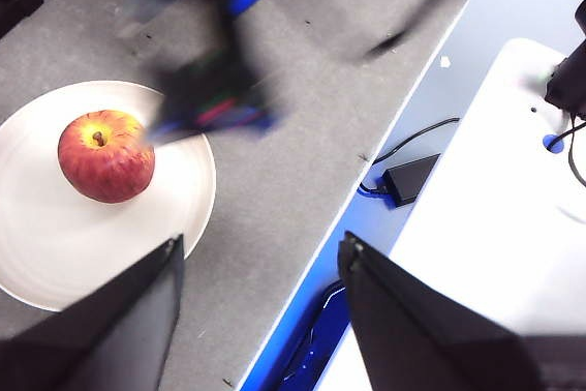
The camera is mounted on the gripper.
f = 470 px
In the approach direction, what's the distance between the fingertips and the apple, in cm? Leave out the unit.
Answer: 19.7
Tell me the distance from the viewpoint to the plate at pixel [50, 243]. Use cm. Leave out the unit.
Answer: 38.9
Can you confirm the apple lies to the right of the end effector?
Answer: No.
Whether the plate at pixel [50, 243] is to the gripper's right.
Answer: No.
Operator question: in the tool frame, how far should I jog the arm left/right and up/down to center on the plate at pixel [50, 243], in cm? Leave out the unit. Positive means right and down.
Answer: [-17.6, 13.4]
